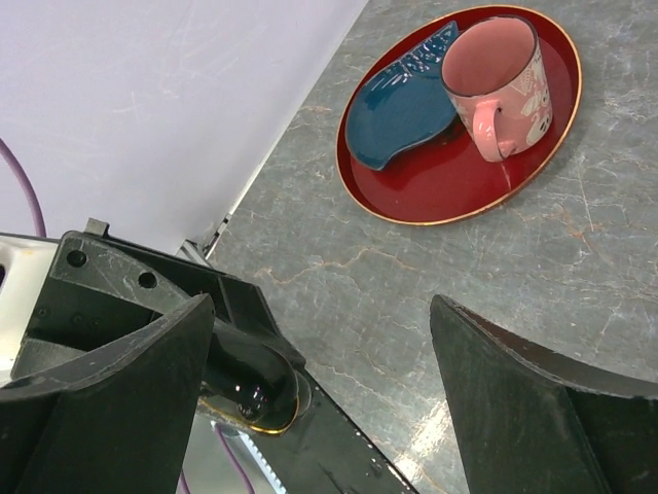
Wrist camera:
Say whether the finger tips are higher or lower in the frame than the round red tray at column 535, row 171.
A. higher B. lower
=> B
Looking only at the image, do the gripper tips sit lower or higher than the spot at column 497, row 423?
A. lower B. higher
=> B
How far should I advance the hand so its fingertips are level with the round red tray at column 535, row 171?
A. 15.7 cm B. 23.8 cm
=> B
